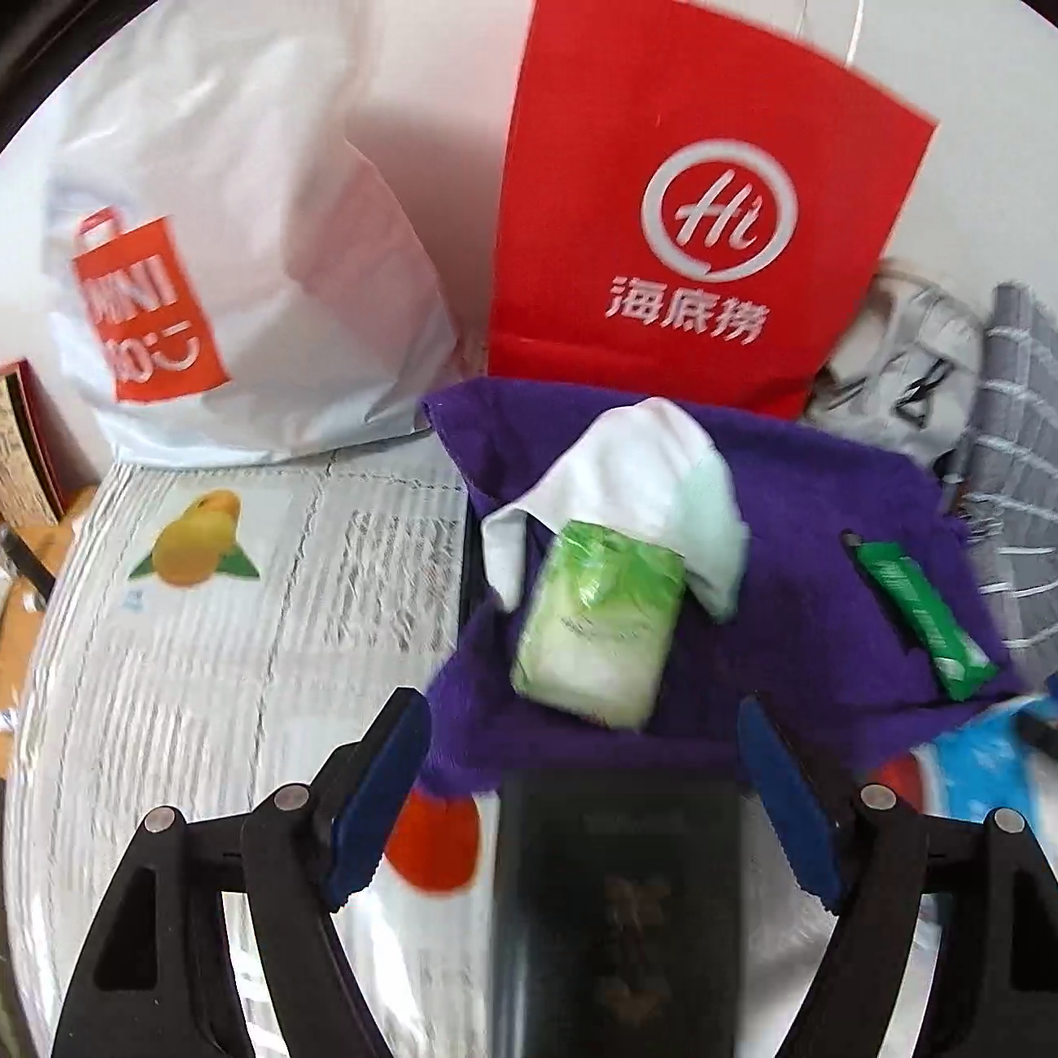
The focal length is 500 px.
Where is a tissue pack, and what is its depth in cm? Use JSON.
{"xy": [601, 627], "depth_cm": 19.6}
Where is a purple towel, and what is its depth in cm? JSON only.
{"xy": [797, 521], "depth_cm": 30.5}
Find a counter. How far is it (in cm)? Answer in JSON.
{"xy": [211, 618], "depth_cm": 19.6}
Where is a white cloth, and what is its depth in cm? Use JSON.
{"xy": [658, 481], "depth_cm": 24.3}
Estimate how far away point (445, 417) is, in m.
0.234
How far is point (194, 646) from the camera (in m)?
0.186
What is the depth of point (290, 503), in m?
0.239
